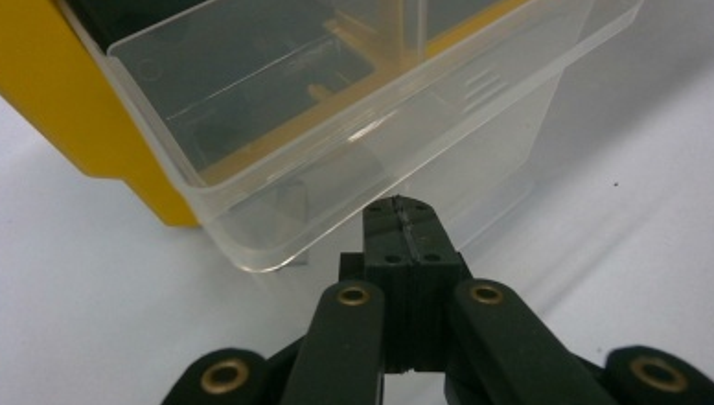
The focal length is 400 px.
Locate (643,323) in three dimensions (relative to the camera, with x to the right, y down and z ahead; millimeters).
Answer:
(104, 44, 142)

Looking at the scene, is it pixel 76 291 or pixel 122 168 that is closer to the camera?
pixel 122 168

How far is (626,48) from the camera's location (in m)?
0.229

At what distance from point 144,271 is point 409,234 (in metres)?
0.141

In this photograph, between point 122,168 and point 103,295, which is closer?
point 122,168

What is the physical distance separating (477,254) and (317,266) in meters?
0.067

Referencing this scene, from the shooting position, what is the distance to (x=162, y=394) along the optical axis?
0.476 ft

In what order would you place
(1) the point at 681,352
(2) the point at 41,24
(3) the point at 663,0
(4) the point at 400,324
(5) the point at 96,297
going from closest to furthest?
1. (4) the point at 400,324
2. (2) the point at 41,24
3. (1) the point at 681,352
4. (5) the point at 96,297
5. (3) the point at 663,0

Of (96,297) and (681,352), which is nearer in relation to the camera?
(681,352)

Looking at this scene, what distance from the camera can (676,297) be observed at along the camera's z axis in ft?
0.480

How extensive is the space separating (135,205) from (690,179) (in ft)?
0.861

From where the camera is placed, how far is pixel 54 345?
160mm

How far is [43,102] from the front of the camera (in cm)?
11.1

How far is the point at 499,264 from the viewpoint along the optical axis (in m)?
0.161

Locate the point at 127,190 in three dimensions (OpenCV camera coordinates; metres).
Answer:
(-0.119, -0.006, 0.207)

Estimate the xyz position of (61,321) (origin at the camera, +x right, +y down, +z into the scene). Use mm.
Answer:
(-123, 49, 165)

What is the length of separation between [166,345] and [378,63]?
15.9cm

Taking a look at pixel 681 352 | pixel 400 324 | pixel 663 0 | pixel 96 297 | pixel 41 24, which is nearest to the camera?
pixel 400 324

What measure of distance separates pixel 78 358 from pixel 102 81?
10.9cm

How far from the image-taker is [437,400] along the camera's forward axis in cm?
13.4

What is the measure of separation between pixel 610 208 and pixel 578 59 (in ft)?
0.344

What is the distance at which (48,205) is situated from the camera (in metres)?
0.207

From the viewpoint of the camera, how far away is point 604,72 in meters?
0.220
